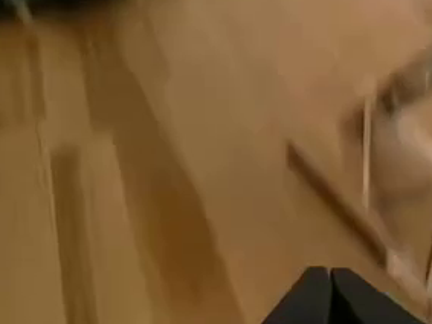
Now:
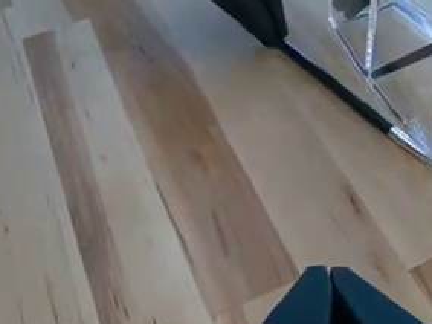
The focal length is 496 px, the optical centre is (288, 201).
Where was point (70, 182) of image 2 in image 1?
[72, 303]
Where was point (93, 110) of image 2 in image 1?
[103, 230]
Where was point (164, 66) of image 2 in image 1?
[172, 187]
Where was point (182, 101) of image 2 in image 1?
[185, 224]
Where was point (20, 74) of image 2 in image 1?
[43, 190]
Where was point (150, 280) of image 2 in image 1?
out of view
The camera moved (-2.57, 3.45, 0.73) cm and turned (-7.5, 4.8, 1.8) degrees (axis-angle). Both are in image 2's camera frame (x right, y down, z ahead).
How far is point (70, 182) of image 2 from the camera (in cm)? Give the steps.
In image 1: (72, 303)
Lens distortion: small
With the camera's turn undone = (72, 303) rotated by (7.5, -4.8, -1.8) degrees = (28, 247)
Shift in y = 247 - 182 = 65 px
Pixels from centre = 247 - 201 = 46 px
Depth = (focal length * move down - pixels from centre * move ahead) / shift = (496 * 3.45 - 46 * 0.73) / 65 = (1711.2 - 33.58) / 65 = 1677.62 / 65 = 25.8 cm
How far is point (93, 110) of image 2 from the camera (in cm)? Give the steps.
In image 1: (103, 230)
Lens distortion: small
With the camera's turn undone = (103, 230) rotated by (7.5, -4.8, -1.8) degrees = (54, 172)
Shift in y = 172 - 110 = 62 px
Pixels from centre = 172 - 201 = -29 px
Depth = (focal length * move down - pixels from centre * move ahead) / shift = (496 * 3.45 - (-29) * 0.73) / 62 = (1711.2 - (-21.17)) / 62 = 1732.37 / 62 = 27.9 cm
